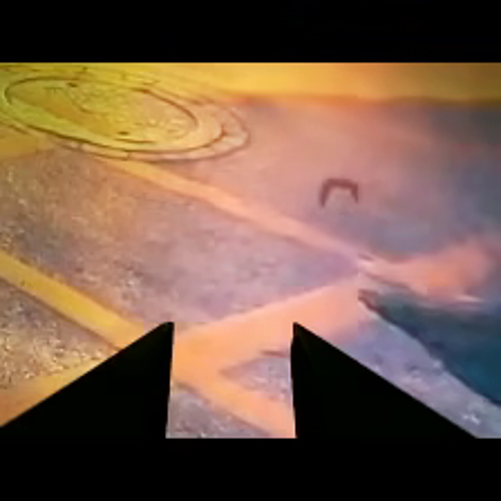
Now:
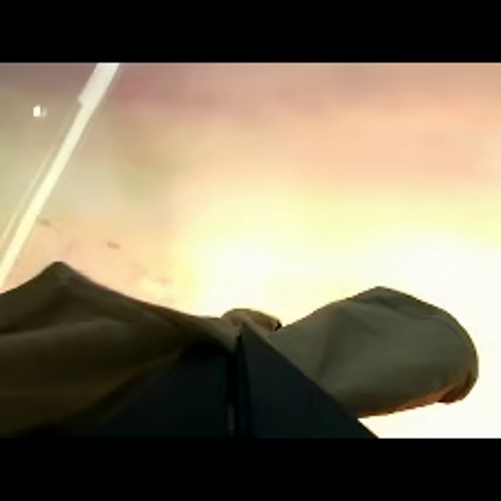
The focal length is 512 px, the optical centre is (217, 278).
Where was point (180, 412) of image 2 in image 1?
on the gripper
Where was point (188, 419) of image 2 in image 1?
on the gripper
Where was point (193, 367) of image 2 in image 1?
on the gripper
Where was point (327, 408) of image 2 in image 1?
on the gripper
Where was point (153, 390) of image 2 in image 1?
on the gripper
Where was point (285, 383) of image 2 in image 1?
on the gripper
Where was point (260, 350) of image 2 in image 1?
on the gripper
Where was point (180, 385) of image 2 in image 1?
on the gripper
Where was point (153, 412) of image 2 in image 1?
on the gripper
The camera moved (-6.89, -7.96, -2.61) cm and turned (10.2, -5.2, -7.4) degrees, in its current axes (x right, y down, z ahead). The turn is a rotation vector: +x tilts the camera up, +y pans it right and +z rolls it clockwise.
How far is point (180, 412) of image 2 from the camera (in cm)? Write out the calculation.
Match in image 1: it moves with the camera, so can't triangulate
Depth by eye ~ 10.6 cm
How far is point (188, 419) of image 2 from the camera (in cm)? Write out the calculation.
Match in image 1: it moves with the camera, so can't triangulate
Depth by eye ~ 10.3 cm
